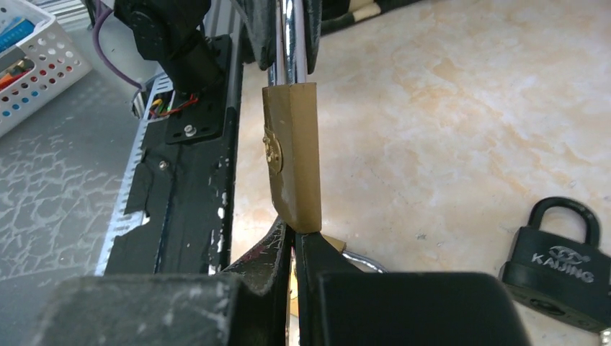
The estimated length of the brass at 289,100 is 4.9 centimetres.
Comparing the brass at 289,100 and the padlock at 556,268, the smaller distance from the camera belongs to the brass.
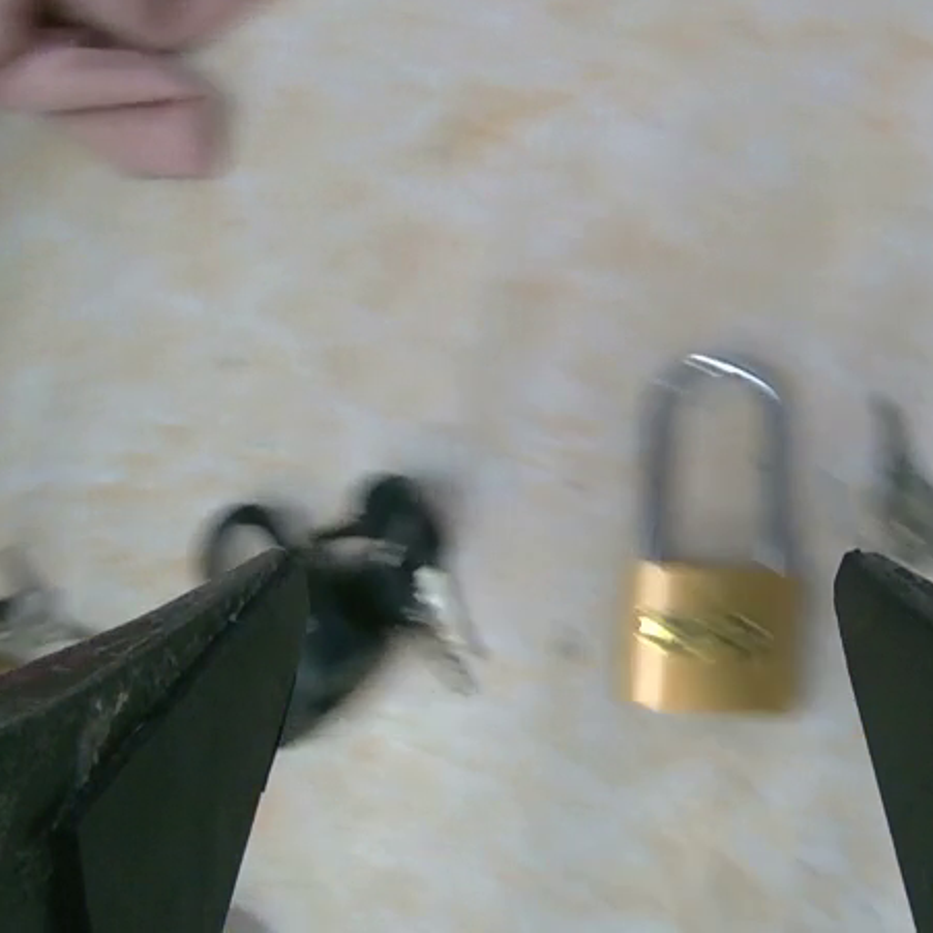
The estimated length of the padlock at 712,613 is 11.9 centimetres.
